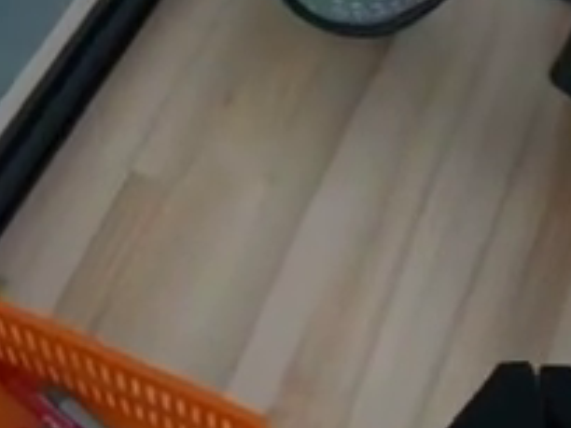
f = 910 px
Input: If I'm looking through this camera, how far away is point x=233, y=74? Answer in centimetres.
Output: ~52.9 cm
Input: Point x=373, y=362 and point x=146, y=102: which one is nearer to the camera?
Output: point x=373, y=362
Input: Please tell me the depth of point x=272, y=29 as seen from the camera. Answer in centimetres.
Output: ~54.5 cm
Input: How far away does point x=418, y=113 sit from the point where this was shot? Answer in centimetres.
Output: ~51.7 cm
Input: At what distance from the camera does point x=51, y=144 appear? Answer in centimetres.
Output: ~49.8 cm
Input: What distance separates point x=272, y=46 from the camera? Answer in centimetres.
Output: ~53.9 cm
